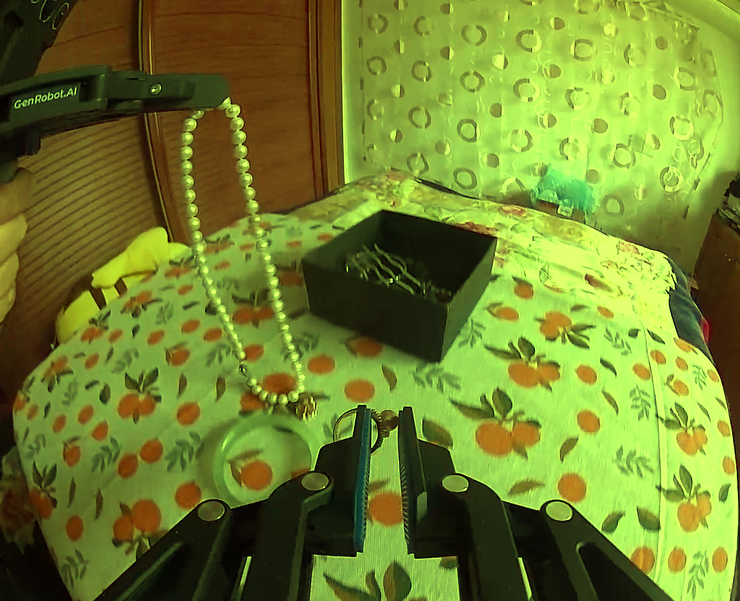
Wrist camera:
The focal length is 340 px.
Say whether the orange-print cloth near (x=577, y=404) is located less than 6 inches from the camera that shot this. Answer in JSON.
{"estimate": false}
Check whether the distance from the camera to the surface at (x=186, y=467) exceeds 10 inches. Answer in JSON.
{"estimate": false}
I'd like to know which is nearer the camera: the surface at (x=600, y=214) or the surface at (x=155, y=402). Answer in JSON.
{"estimate": "surface at (x=155, y=402)"}
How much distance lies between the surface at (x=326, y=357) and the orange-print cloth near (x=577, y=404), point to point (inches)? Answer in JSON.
{"estimate_in": 8}
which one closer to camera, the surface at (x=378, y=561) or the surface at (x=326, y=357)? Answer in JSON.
{"estimate": "surface at (x=378, y=561)"}
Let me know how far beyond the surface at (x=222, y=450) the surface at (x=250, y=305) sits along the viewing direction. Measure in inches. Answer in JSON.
{"estimate_in": 5}
